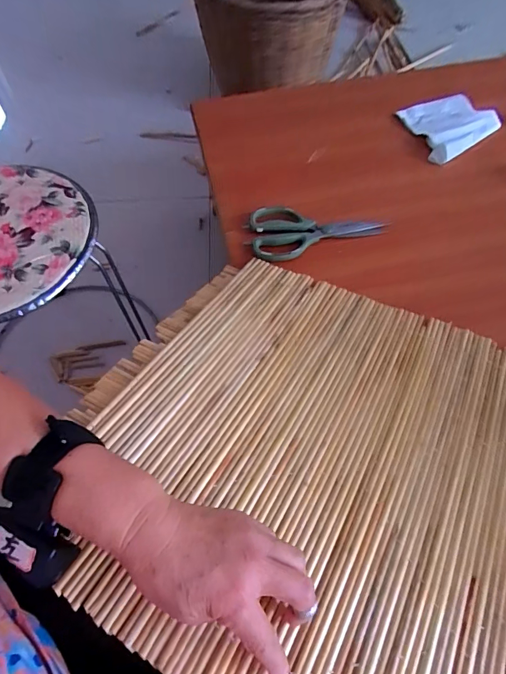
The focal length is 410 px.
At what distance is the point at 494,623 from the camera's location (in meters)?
0.29

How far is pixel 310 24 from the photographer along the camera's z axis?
112.8 centimetres

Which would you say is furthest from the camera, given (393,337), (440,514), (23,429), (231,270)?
(231,270)

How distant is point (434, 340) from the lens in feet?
1.72

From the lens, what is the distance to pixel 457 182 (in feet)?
2.34

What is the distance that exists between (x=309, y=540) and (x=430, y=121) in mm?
806

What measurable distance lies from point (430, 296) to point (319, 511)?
37.7cm

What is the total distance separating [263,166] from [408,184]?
25.1cm

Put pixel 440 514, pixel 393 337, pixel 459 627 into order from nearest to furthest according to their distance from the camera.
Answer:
1. pixel 459 627
2. pixel 440 514
3. pixel 393 337

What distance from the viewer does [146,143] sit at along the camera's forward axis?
4.185ft

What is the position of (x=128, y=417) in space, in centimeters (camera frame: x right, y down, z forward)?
(-12.6, 8.4, 40.6)

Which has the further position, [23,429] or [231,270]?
[231,270]

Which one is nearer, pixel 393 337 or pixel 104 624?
pixel 104 624

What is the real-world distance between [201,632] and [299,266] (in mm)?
486

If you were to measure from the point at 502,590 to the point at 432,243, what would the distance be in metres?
0.48

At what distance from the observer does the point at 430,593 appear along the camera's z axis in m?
0.31

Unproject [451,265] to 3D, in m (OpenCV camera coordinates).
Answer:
(0.289, -0.098, 0.611)

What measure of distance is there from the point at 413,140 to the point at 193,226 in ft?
1.73

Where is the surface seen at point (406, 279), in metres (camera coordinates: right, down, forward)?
(0.222, -0.078, 0.606)

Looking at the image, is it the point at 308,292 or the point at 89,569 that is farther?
the point at 308,292

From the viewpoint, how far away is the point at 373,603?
298 mm

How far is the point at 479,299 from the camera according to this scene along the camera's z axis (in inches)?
23.14

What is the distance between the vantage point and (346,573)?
0.31 metres
